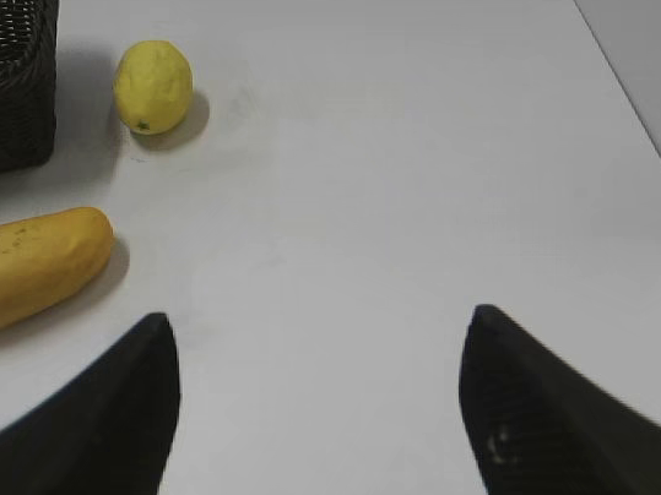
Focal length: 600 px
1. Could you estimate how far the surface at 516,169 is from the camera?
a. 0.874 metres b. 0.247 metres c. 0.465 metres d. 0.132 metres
c.
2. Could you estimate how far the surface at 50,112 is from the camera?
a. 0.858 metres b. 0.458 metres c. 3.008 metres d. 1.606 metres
b.
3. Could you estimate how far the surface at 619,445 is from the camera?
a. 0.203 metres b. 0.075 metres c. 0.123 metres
b.
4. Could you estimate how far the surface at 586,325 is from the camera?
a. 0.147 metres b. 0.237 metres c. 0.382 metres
c.
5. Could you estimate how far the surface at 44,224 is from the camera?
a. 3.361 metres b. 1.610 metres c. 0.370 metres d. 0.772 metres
c.
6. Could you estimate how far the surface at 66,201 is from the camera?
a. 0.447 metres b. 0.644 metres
a.
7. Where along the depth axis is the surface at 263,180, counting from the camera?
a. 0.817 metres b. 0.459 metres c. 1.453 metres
b.
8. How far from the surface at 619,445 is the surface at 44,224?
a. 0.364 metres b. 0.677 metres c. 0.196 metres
a.
